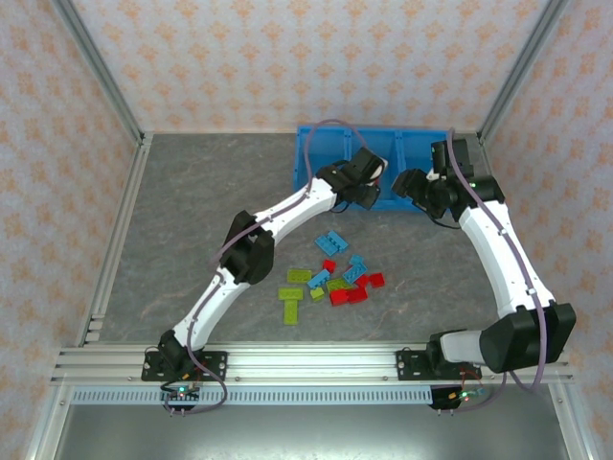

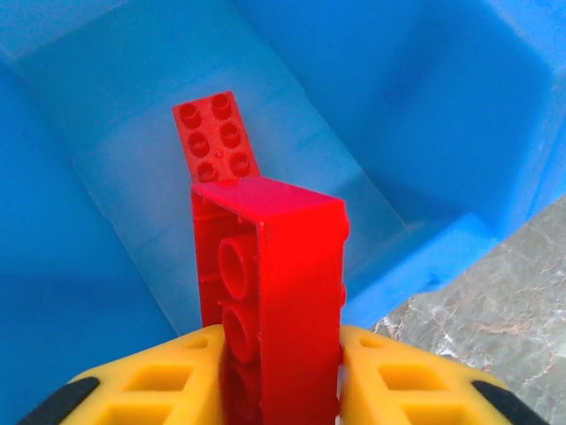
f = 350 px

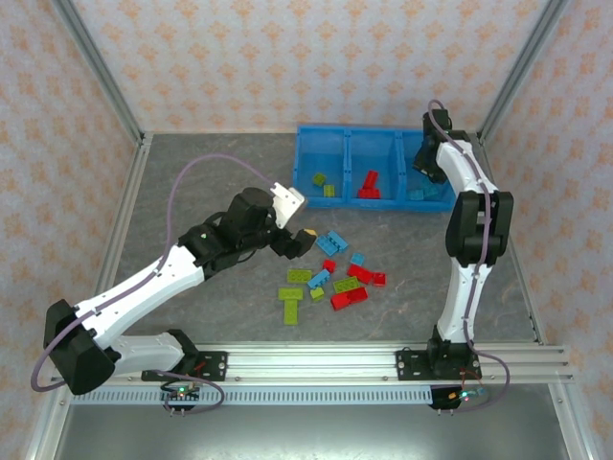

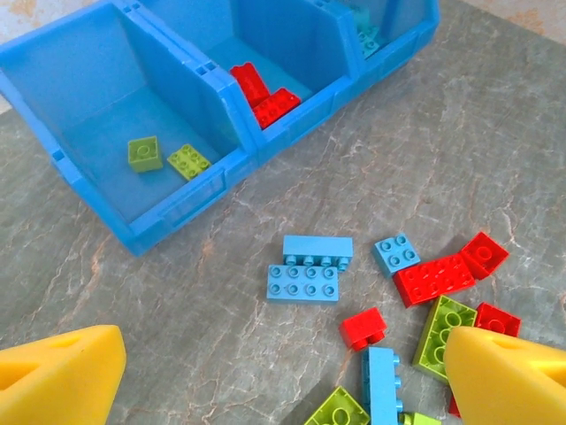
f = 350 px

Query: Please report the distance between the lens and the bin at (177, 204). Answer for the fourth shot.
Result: 0.317 m
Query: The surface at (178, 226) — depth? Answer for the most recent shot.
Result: 0.335 m
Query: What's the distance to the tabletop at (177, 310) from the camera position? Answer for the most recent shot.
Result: 0.325 m
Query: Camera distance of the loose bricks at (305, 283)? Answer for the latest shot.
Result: 0.315 m
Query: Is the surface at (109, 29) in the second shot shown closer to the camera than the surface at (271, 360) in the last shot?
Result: Yes
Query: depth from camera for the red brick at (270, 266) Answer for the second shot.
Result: 0.061 m
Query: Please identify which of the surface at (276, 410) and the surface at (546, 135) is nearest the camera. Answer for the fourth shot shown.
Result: The surface at (276, 410)
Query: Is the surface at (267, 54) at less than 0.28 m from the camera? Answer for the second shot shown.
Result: Yes
